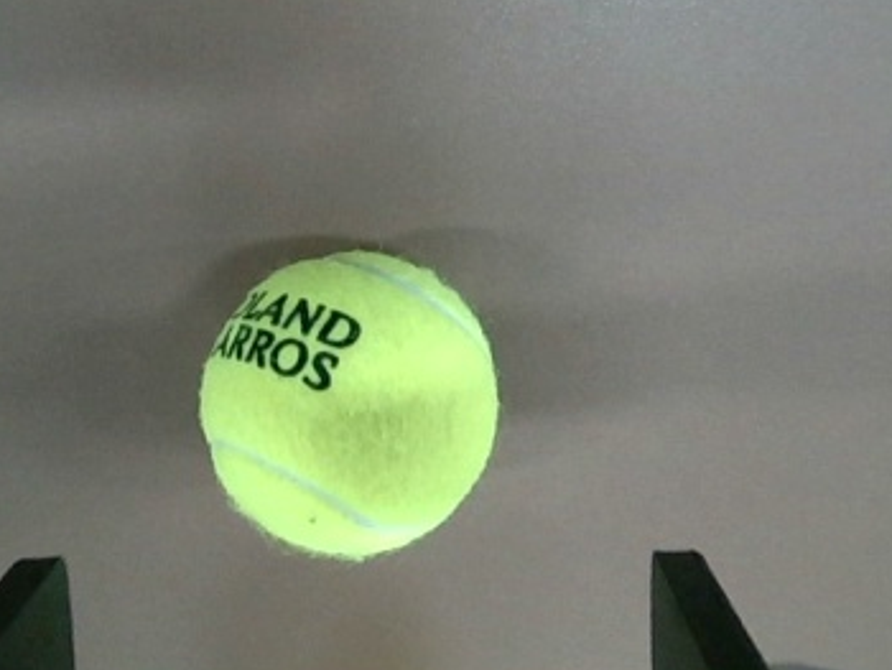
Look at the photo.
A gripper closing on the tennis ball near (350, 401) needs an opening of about 6.3 cm.
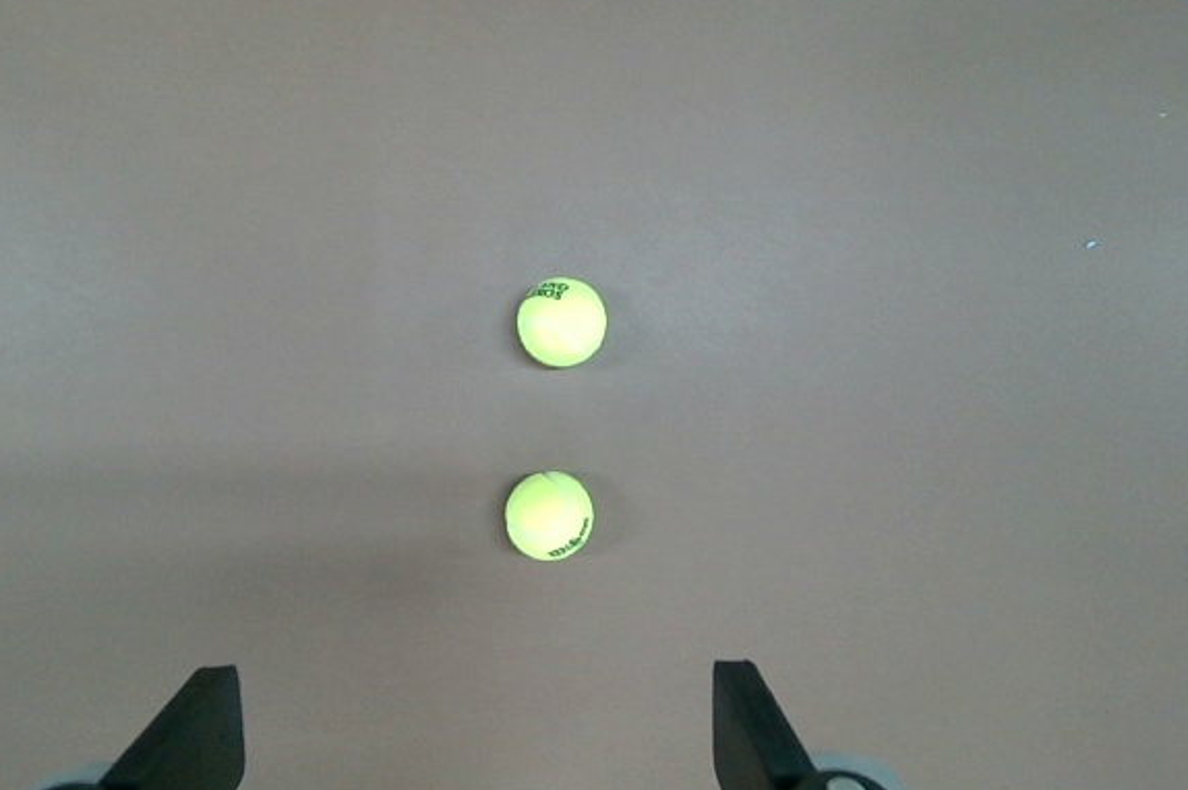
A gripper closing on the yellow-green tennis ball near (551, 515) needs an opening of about 6.6 cm.
